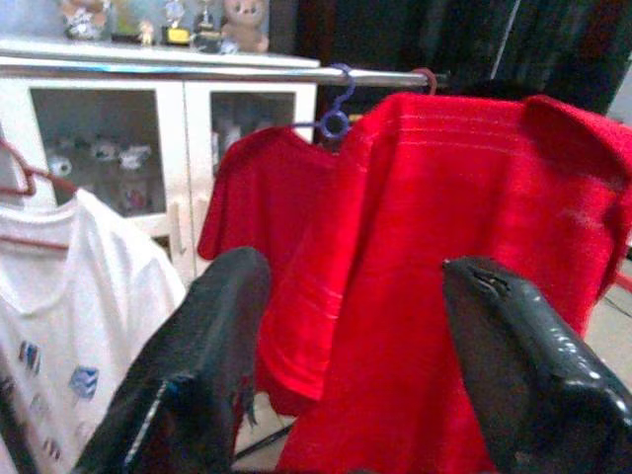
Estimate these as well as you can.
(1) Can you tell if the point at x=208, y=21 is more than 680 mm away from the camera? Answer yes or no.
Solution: Yes
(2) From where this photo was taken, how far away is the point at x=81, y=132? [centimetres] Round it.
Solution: It's about 83 cm away.
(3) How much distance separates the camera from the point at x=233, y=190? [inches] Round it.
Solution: Looks like 26 in.
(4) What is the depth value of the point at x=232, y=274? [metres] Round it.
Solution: That's 0.08 m.
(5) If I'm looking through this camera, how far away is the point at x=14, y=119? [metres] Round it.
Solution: The camera is 0.72 m from the point at x=14, y=119.
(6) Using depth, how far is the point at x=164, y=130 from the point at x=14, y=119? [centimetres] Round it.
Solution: approx 26 cm
